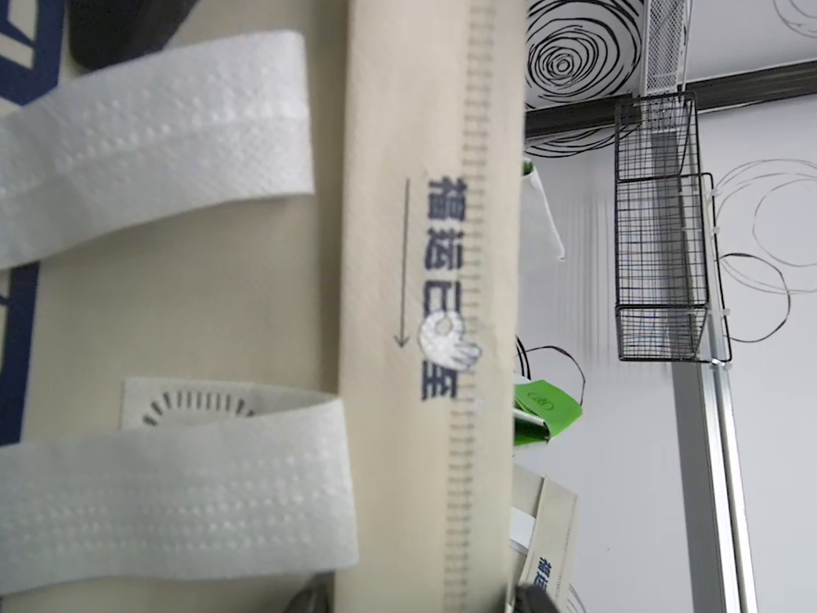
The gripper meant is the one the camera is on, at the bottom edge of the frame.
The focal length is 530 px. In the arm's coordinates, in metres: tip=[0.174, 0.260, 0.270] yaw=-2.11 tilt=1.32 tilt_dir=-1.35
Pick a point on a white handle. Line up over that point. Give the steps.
White handle: at (49, 186)
Going straight down, the gripper lands at: (425, 611)
Error right in the picture ~ -0.046 m
Error up in the picture ~ 0.065 m
Picture right, in the arm's axes = (cos(yaw), sin(yaw)) = (cos(-2.11), sin(-2.11)) = (-0.513, -0.858)
Picture up, in the arm's axes = (-sin(yaw), cos(yaw)) = (0.858, -0.513)
Move = error right * picture right + error up * picture up = -0.046 * (-0.513, -0.858) + 0.065 * (0.858, -0.513) = (0.079, 0.006) m
Goal = tip + move = (0.174, 0.260) + (0.079, 0.006) = (0.253, 0.266) m
Length of the move = sqrt(0.079**2 + 0.006**2) = 0.079 m
Lined up already (within 0.02 m)? 0.079 >= 0.02, so no
